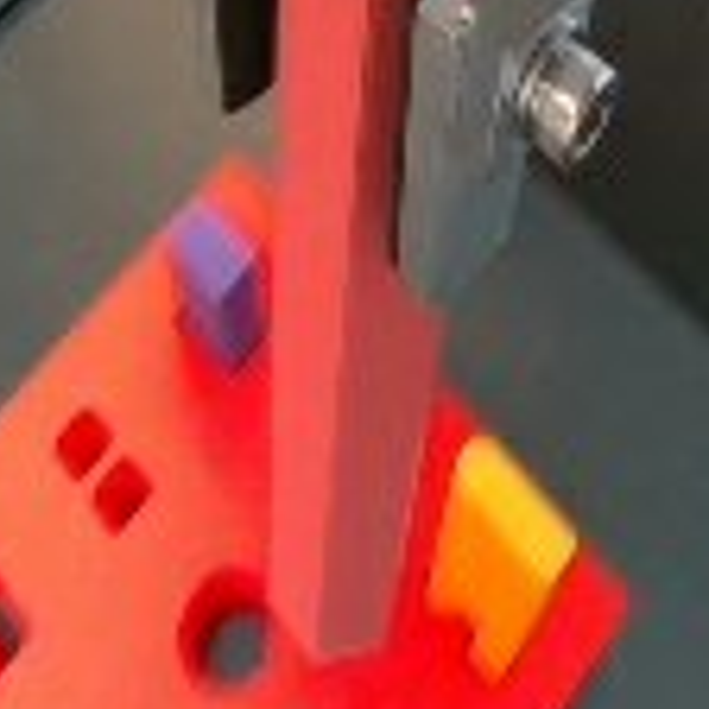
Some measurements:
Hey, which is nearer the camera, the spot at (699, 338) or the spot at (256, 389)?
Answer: Looks like the spot at (256, 389).
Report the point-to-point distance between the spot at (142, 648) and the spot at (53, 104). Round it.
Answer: My estimate is 25 cm.
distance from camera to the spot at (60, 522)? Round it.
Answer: Close to 40 cm.
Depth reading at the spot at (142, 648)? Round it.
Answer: Looks like 38 cm.
